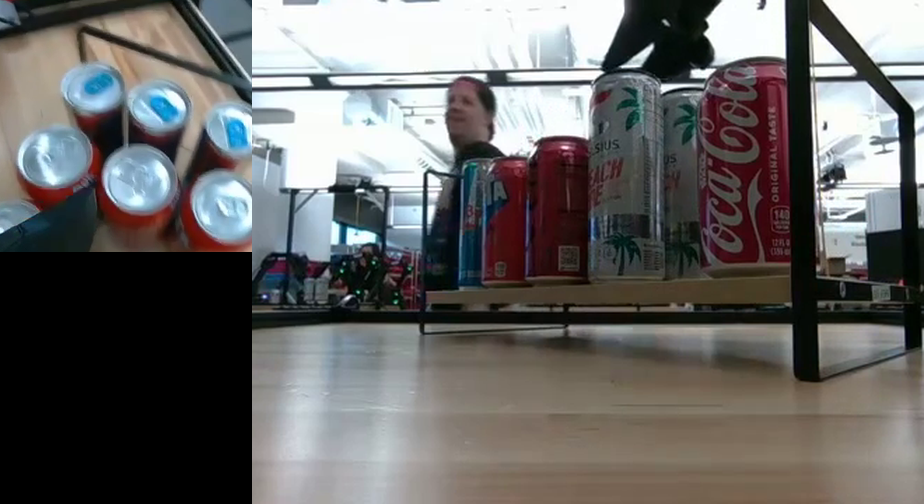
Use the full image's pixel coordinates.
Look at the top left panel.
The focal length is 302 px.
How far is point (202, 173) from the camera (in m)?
0.278
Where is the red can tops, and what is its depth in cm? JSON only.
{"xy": [140, 182], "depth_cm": 22.4}
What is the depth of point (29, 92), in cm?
45.2
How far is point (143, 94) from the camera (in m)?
0.249
